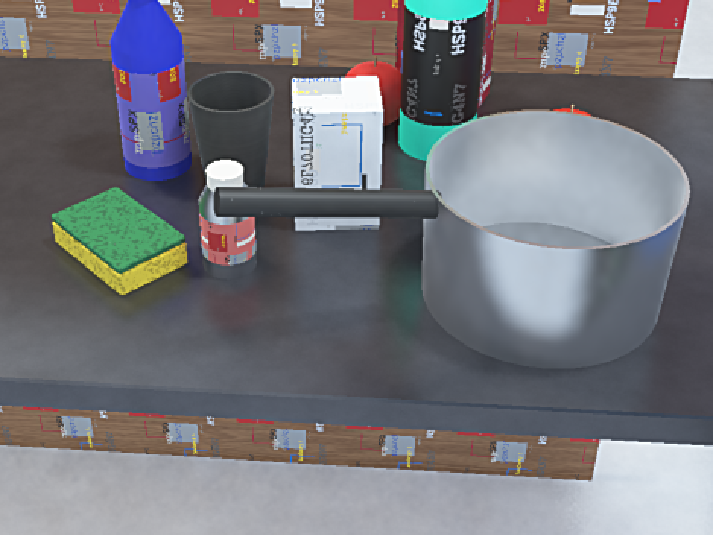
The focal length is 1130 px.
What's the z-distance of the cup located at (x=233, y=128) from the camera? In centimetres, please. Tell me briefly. About 99.3 centimeters from the camera.
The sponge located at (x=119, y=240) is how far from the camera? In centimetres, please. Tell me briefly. It's roughly 94.6 centimeters from the lens.
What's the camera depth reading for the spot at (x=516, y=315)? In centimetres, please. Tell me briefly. Its depth is about 84.8 centimeters.
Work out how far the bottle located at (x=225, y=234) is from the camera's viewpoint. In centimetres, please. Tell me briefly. Roughly 92.7 centimeters from the viewpoint.
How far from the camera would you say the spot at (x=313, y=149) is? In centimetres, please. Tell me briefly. That's 96.3 centimeters.
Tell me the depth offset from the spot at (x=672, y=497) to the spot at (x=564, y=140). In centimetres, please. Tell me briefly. Roughly -94.4 centimeters.
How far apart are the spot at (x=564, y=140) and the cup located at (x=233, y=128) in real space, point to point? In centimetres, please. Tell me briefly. Roughly 28.7 centimeters in a straight line.
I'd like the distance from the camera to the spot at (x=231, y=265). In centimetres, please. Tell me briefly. It's roughly 94.6 centimeters from the lens.
